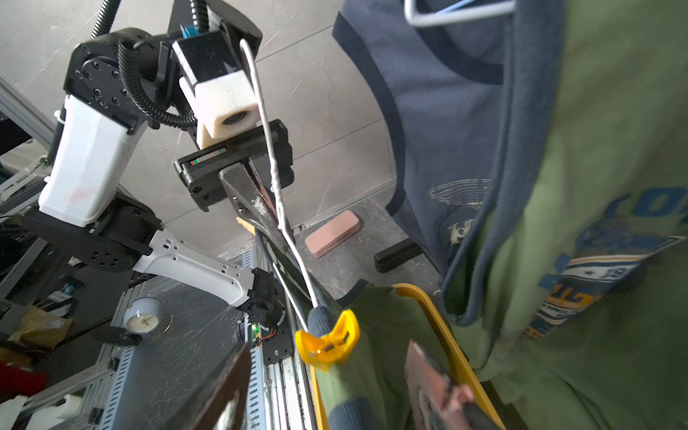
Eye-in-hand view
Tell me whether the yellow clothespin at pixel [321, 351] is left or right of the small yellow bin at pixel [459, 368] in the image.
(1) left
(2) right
1
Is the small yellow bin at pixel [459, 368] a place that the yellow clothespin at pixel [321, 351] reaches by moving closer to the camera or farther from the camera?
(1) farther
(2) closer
1
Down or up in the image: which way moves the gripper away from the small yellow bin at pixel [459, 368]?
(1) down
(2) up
2
